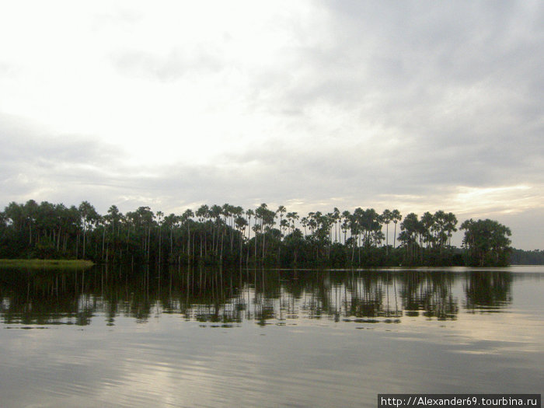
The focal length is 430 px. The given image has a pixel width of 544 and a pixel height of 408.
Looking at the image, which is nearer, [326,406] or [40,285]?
[326,406]

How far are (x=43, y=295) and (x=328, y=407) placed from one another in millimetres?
23771

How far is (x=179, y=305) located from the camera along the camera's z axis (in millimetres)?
21406

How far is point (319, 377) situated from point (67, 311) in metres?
14.2

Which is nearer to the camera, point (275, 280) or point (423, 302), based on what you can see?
point (423, 302)

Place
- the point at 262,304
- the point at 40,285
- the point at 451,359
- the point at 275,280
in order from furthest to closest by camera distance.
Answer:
the point at 275,280 > the point at 40,285 > the point at 262,304 > the point at 451,359

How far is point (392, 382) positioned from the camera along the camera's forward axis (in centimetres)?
862

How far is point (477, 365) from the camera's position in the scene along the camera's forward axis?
9.84 metres

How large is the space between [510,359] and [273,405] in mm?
6594

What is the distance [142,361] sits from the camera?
10086 mm

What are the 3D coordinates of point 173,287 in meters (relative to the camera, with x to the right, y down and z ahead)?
(-8.09, 6.84, 35.00)

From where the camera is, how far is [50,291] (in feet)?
93.0

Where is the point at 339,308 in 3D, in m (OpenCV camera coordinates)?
(3.25, 5.07, 20.56)

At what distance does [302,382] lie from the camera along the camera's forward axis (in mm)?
8570

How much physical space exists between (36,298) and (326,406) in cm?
2234

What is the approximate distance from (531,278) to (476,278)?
7161 millimetres

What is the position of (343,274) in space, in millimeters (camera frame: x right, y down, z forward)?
(10324, 10268, 61781)

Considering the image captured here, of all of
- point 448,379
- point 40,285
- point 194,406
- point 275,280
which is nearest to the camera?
point 194,406

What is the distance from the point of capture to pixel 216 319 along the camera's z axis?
17031 mm

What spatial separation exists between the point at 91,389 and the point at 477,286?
117ft

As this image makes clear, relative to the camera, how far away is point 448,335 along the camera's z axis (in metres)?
13.5

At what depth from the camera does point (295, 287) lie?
35.3m
